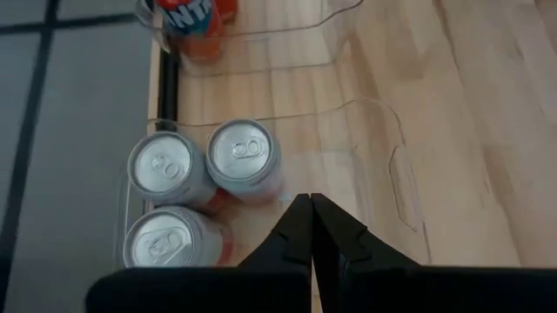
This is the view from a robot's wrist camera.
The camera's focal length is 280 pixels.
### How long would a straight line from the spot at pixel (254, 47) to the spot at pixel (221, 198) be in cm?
22.4

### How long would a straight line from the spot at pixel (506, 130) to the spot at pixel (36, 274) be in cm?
160.4

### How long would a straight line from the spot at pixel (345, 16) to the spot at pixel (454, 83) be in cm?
17.7

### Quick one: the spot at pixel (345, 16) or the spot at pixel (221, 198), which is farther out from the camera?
spot at pixel (345, 16)

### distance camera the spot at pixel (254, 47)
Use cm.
39.9

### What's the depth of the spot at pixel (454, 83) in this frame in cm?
37.0

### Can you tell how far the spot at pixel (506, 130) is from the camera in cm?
34.8

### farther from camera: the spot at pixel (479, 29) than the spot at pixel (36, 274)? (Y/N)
N

